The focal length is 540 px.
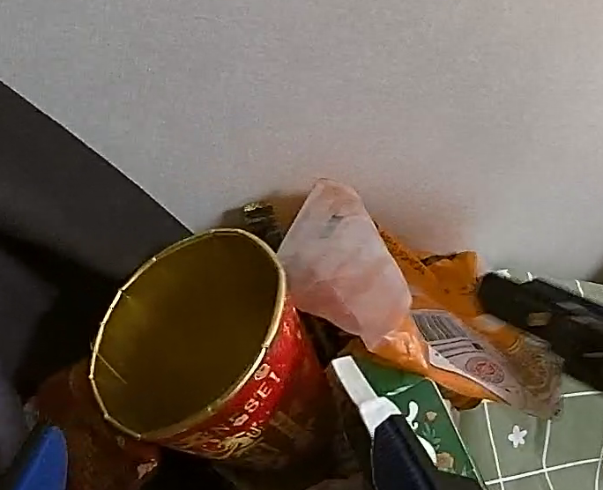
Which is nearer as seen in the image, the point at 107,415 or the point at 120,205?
the point at 107,415

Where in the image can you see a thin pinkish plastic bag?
[336, 254]

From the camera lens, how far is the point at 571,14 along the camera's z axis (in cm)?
22.0

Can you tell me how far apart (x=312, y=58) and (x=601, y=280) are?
0.301 meters

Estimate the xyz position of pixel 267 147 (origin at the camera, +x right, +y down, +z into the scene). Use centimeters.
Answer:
(-1.4, -4.4, 23.9)

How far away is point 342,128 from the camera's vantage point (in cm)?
24.0

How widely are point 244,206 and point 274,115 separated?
5.1 centimetres

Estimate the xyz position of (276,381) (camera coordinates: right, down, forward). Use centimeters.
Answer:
(-0.7, 3.8, 14.7)

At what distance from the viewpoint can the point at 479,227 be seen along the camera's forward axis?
0.306m

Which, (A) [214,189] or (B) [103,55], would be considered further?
(A) [214,189]

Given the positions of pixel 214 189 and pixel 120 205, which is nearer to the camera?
pixel 120 205

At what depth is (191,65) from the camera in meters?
0.204

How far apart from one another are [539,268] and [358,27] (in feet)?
0.724

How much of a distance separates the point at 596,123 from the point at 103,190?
0.848 feet

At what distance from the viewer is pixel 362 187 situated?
0.267 m

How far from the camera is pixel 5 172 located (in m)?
0.140

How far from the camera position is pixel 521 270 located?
1.127 feet

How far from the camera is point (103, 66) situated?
194 mm

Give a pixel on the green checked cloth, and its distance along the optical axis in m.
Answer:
(558, 464), 0.308 m
